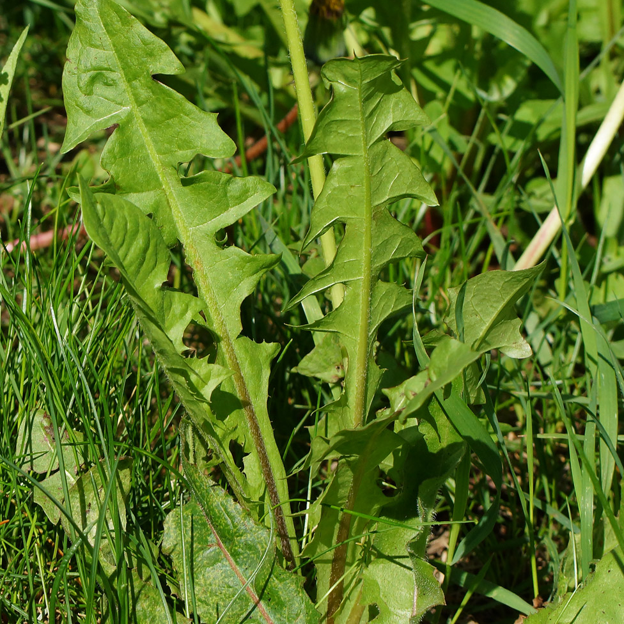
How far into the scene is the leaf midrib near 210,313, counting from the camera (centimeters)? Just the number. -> 33.6
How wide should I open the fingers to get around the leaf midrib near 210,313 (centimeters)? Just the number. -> 0.5
